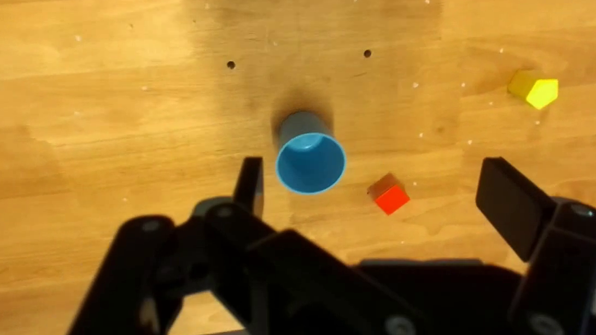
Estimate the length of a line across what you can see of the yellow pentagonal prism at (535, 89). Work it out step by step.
Actual size ≈ 6.0 cm
Edge pixels: (510, 80), (556, 97)
Size in the image = sqrt((556 - 510)^2 + (97 - 80)^2) = 49 px
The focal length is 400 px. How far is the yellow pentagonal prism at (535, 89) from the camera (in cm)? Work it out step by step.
Depth = focal length * actual size / size in the image = 400 * 6.0 / 49 = 49.0 cm
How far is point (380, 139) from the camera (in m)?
0.528
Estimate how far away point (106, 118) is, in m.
0.481
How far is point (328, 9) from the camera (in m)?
0.452
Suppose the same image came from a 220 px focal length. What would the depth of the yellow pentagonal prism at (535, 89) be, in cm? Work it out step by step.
Depth = focal length * actual size / size in the image = 220 * 6.0 / 49 = 26.9 cm
